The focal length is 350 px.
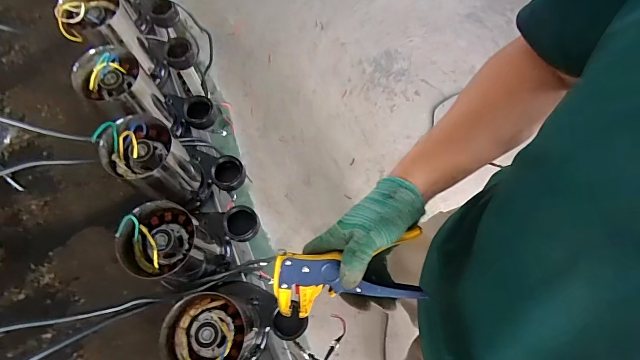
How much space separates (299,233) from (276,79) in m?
0.667

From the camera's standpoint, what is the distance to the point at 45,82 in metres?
0.678

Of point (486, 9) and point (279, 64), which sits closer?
point (279, 64)

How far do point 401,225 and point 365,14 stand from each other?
160.3 cm

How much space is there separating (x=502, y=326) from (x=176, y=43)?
2.236 ft

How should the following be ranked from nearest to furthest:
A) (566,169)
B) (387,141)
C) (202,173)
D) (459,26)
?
(566,169), (202,173), (387,141), (459,26)

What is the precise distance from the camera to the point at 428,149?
1.253 ft

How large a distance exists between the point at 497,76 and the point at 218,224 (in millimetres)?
445

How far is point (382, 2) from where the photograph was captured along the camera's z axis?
1.731 meters

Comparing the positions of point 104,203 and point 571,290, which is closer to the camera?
point 571,290

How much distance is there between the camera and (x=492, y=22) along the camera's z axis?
180.5 centimetres

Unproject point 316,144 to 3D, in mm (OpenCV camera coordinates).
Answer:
(-16, -151, 1505)

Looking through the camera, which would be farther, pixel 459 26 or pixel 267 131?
pixel 459 26

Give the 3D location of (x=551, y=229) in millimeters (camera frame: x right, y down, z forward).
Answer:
(162, 35, 246)

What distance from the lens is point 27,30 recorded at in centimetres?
70.8

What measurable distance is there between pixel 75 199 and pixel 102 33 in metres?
0.282

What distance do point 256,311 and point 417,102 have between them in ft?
4.388

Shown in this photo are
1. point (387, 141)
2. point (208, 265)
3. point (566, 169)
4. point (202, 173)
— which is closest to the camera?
point (566, 169)

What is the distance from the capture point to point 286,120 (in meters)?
1.513

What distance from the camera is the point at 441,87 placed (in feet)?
5.386

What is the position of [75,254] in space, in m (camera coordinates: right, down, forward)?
(-0.402, 0.122, 0.577)

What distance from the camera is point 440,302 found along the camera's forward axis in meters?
0.420

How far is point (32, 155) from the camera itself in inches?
25.44
